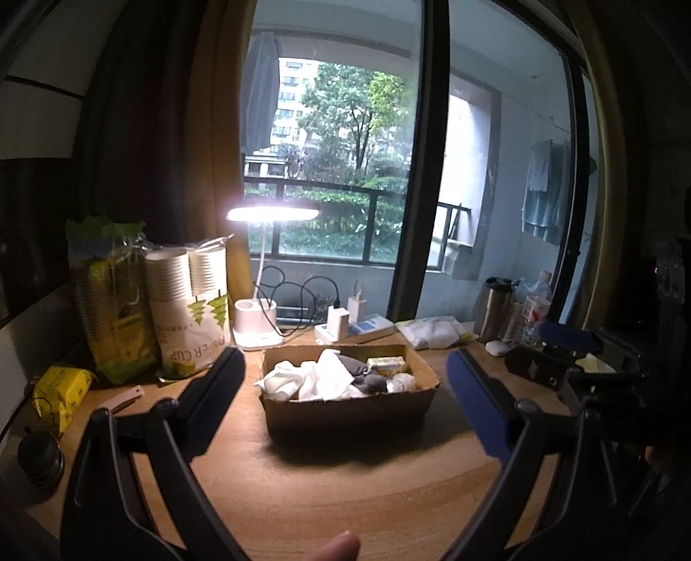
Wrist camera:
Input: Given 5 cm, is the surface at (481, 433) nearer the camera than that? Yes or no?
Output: no
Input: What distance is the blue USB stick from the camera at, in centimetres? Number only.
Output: no blue USB stick in this image
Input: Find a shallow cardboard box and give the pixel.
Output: (345, 414)
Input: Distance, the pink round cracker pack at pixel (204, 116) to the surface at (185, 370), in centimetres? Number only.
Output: not found
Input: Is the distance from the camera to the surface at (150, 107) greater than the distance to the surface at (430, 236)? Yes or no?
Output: no
